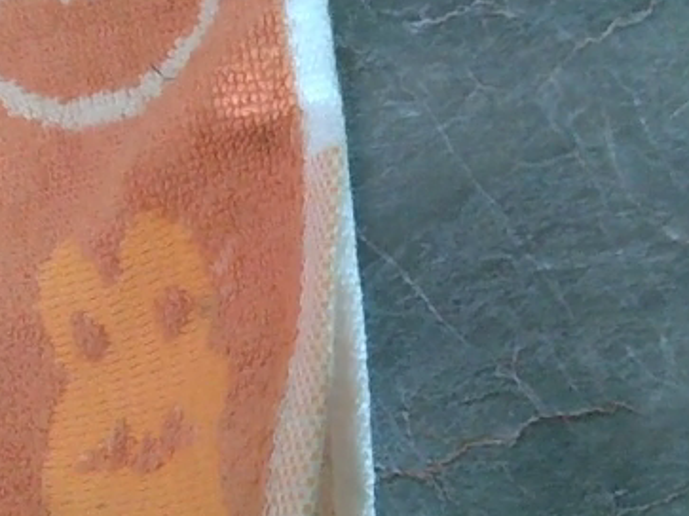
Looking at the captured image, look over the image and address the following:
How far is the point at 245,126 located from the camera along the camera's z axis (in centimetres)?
11.3

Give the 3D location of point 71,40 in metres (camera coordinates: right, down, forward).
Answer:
(-0.045, -0.035, 0.121)

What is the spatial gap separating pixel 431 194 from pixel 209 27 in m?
0.04

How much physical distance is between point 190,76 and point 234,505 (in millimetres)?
66

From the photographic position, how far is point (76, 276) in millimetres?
119

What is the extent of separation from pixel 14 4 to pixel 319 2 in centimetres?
5.2

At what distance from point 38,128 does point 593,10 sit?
0.09 m

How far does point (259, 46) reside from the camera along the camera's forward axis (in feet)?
0.37

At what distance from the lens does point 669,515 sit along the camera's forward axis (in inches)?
4.36

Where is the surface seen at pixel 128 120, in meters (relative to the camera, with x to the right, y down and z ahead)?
(-0.035, -0.022, 0.118)

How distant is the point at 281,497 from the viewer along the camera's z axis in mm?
89

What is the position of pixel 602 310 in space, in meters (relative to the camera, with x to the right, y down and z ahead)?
(0.038, 0.008, 0.112)

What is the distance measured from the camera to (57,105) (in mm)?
121

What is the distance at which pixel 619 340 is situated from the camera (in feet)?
0.37

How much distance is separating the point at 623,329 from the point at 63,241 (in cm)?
8.9

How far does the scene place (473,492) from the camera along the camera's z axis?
0.378 feet

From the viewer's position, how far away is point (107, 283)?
0.12 meters
